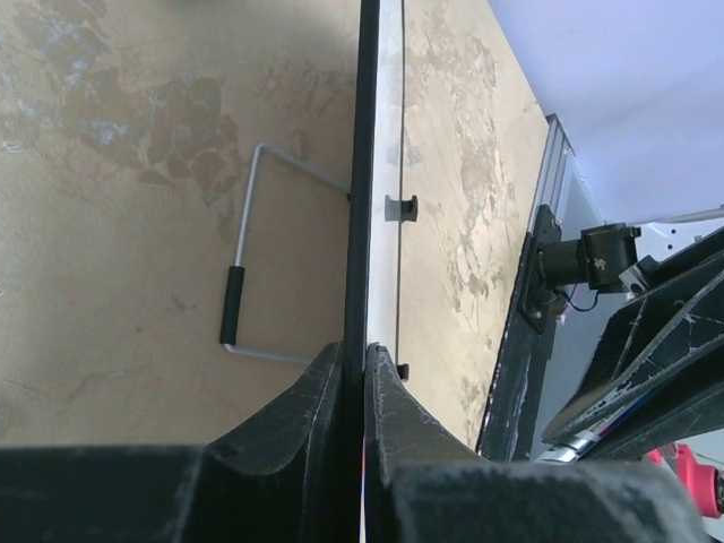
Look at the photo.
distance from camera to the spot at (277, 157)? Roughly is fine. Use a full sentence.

The range from the camera to the spot at (277, 157) is 377 mm.

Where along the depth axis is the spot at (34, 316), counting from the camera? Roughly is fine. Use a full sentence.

The spot at (34, 316) appears at a camera distance of 248 mm.

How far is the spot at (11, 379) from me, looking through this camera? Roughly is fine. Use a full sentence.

From the lens, the spot at (11, 379) is about 239 mm away.

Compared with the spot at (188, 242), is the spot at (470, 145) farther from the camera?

yes

